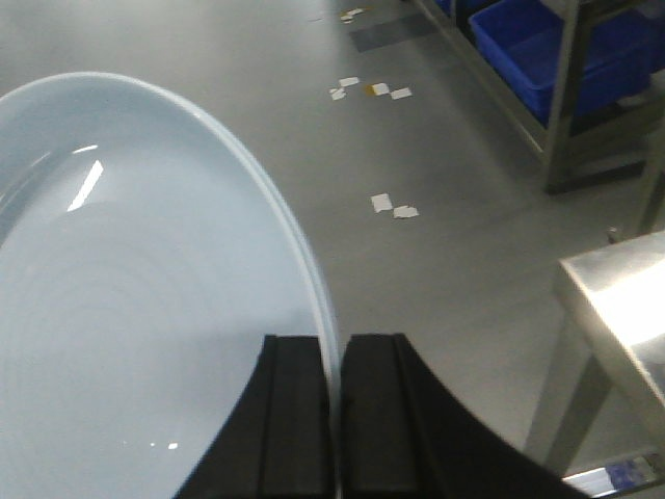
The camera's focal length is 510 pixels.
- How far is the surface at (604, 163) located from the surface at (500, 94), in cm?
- Straight line: 35.0 centimetres.
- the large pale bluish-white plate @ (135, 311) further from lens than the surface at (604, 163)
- No.
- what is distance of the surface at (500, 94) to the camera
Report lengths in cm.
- Depth: 150.4 centimetres.
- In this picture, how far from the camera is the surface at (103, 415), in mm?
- 159 millimetres from the camera.
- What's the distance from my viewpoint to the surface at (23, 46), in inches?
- 98.6 inches, roughly.
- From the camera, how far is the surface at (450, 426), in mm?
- About 79 millimetres from the camera.
